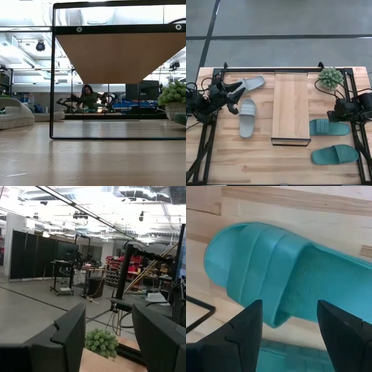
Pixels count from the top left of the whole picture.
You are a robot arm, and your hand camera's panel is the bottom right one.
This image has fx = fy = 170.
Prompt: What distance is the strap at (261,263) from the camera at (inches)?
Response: 7.1 inches

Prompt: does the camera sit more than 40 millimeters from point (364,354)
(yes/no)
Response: yes

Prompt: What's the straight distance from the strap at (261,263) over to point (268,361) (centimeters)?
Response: 16.0 centimeters

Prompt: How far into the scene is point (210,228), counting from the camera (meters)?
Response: 0.242 meters

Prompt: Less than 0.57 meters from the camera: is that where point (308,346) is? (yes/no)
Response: yes

